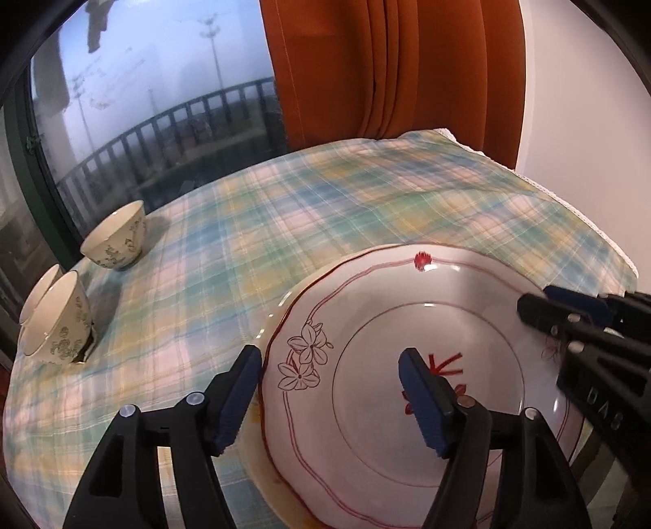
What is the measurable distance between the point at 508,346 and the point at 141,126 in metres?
0.757

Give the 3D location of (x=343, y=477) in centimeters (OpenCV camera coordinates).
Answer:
(0.7, 9.1, 9.2)

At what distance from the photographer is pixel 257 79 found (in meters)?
0.450

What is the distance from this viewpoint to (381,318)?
15.2cm

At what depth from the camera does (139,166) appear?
17.81 inches

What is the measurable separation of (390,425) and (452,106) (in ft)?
2.190

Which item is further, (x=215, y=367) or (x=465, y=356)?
(x=215, y=367)

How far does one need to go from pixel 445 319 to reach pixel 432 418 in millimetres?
94

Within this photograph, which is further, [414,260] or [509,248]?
[509,248]

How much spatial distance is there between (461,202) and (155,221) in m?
0.500

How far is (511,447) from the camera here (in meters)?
0.052

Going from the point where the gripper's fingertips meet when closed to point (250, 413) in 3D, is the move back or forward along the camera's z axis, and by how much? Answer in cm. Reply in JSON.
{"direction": "back", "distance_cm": 3.1}

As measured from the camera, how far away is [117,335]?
0.656 ft

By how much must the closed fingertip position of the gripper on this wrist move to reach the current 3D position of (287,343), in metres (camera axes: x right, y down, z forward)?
(-0.021, -0.004, -0.004)

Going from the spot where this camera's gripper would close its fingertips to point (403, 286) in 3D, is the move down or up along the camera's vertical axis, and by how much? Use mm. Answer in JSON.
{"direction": "up", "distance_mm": 33}

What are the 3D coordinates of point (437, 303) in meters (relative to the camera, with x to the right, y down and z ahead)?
(0.073, 0.013, 0.156)

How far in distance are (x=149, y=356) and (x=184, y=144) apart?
1.818ft

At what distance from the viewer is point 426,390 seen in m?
0.079

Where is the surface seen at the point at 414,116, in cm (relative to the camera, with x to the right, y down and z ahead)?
(21.0, -40.5, 48.2)

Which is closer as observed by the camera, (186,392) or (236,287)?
(186,392)

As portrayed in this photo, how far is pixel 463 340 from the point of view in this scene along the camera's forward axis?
140mm

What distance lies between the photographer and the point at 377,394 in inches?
5.01

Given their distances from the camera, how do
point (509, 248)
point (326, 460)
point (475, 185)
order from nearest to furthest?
point (326, 460) → point (509, 248) → point (475, 185)

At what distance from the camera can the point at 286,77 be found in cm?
36.9

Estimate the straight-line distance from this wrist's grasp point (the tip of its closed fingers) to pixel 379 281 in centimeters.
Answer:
5.5

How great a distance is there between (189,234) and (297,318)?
27.5 centimetres

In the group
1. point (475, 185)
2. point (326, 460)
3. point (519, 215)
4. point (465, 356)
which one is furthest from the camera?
point (475, 185)
